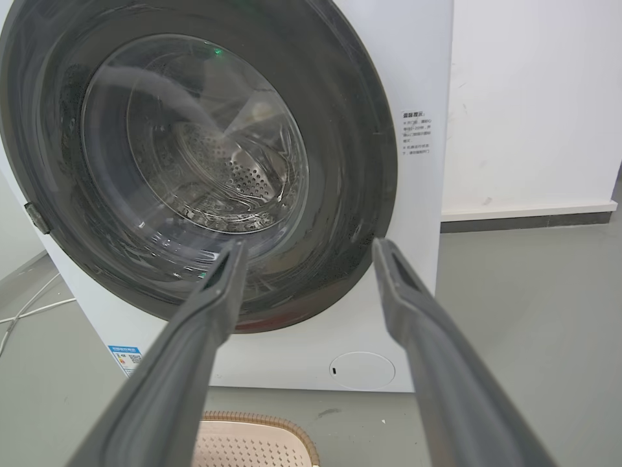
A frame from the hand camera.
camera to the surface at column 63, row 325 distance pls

Estimated at 925 mm.

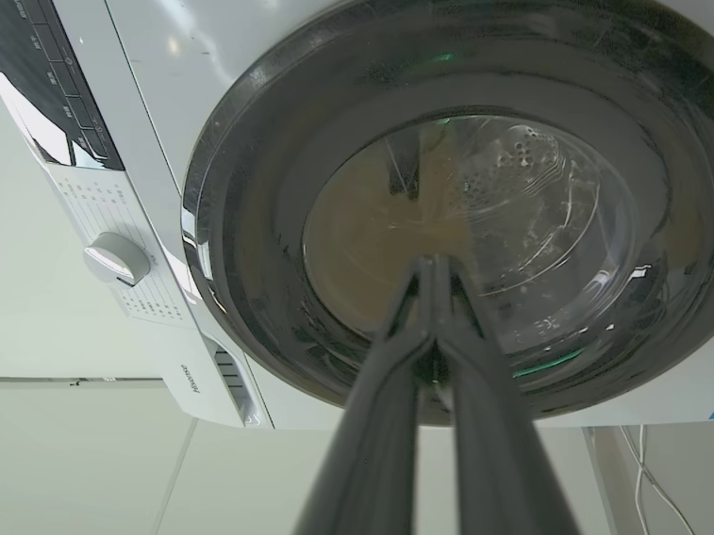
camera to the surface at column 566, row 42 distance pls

Estimated at 267 mm.

